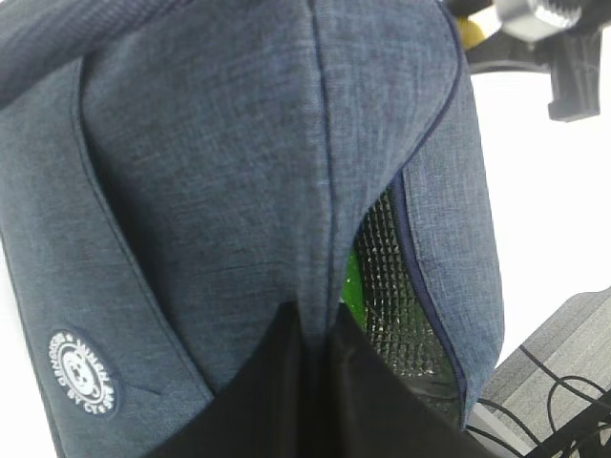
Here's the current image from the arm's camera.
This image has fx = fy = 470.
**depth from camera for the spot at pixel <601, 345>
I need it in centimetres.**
146.0 cm

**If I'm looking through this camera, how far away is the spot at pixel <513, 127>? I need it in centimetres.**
43.5 cm

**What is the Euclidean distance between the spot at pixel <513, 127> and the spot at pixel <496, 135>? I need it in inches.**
0.8 in

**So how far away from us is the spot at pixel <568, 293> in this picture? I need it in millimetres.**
465 mm

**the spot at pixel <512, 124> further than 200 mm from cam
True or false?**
true

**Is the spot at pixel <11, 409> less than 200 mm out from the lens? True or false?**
false

